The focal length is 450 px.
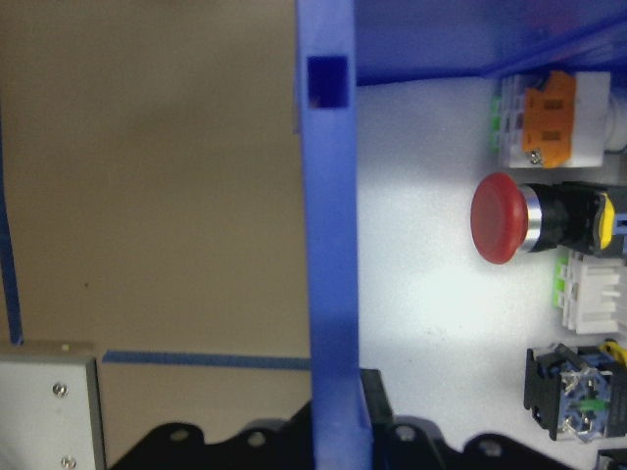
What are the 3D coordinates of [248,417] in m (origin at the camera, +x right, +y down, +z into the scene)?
(-0.051, 0.137, 0.337)

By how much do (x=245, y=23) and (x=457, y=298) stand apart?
0.730 feet

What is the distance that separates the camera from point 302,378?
0.329 m

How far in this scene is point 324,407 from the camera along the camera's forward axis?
10.4 cm

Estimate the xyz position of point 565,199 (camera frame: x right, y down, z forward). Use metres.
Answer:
(0.138, -0.019, 0.251)

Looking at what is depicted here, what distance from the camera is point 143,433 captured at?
1.118 ft

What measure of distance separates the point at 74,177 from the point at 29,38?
0.090m

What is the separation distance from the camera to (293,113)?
0.961ft

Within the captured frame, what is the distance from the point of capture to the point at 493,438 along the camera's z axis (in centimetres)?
11.1

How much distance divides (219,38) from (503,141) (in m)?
0.184

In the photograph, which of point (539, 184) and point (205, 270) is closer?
point (539, 184)

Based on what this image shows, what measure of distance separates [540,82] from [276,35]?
0.515 feet

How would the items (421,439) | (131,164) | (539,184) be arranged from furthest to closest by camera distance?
(131,164) → (539,184) → (421,439)

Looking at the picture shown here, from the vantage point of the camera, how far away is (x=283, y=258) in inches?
12.30

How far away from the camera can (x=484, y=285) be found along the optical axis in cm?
29.9

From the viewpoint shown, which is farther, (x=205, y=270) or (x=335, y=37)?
(x=205, y=270)

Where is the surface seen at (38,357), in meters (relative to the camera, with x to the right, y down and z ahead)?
(-0.201, 0.089, 0.325)

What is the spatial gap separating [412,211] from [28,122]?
0.258m

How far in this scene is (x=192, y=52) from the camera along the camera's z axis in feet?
0.938

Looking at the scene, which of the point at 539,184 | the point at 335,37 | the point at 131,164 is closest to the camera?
the point at 335,37

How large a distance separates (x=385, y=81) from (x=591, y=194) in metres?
0.129

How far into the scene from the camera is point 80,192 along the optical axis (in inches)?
12.04

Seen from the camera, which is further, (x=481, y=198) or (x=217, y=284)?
(x=217, y=284)
